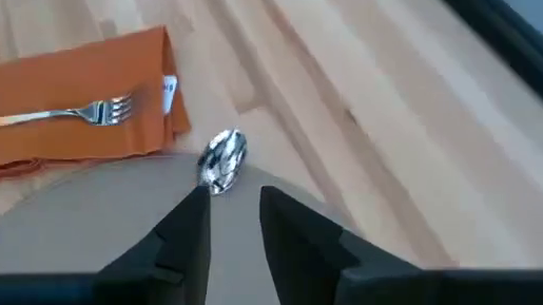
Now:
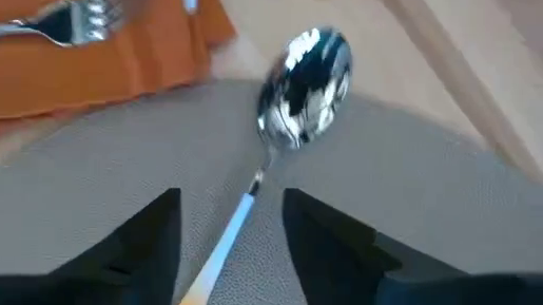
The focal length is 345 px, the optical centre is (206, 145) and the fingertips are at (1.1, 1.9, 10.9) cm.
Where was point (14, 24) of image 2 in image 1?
[67, 111]
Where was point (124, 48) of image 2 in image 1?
[127, 129]
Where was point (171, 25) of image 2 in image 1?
[154, 120]
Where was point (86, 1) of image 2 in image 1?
[112, 103]
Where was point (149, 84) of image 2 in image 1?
[138, 150]
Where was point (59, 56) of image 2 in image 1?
[91, 130]
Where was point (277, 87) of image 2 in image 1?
[207, 157]
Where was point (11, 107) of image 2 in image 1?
[59, 153]
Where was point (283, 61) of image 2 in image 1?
[212, 144]
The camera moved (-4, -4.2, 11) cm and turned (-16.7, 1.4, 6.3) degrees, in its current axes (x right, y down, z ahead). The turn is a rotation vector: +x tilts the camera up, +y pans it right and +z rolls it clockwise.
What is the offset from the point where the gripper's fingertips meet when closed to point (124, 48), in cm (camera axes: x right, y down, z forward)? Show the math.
In image 1: (127, 129)
Lens distortion: small
Corrected for the turn = (127, 129) rotated by (16.7, -1.4, -6.3) degrees = (106, 34)
Parallax in x = 106 - 124 = -18 px
Pixels from centre = 106 - 206 = -100 px
Depth = (focal length × move right - pixels from centre × move ahead) / parallax = (345 × (-4) - (-100) × 11) / (-18) = (-1380 - (-1100)) / (-18) = -280 / (-18) = 15.6 cm
Right of the camera = (x - centre x) × depth / focal length = (124 - 206) × 15.6 / 345 = -3.7 cm
Down from the camera = (y - centre y) × depth / focal length = (48 - 145) × 15.6 / 345 = -4.4 cm
From the fingertips = (right, down, depth) - fingertips = (-3.7, -4.4, 15.6) - (1.1, 1.9, 10.9) = (-4.8, -6.3, 4.7) cm
Between the fingers? no
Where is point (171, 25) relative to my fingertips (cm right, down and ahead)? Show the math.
In image 1: (154, 120)
Lens distortion: small
Corrected for the turn = (154, 120) rotated by (16.7, -1.4, -6.3) degrees = (133, 21)
Parallax in x = 133 - 171 = -38 px
Pixels from centre = 133 - 206 = -73 px
Depth = (focal length × move right - pixels from centre × move ahead) / parallax = (345 × (-4) - (-73) × 11) / (-38) = (-1380 - (-803)) / (-38) = -577 / (-38) = 15.2 cm
Right of the camera = (x - centre x) × depth / focal length = (171 - 206) × 15.2 / 345 = -1.5 cm
Down from the camera = (y - centre y) × depth / focal length = (25 - 145) × 15.2 / 345 = -5.3 cm
From the fingertips = (right, down, depth) - fingertips = (-1.5, -5.3, 15.2) - (1.1, 1.9, 10.9) = (-2.6, -7.2, 4.3) cm
Between the fingers? no
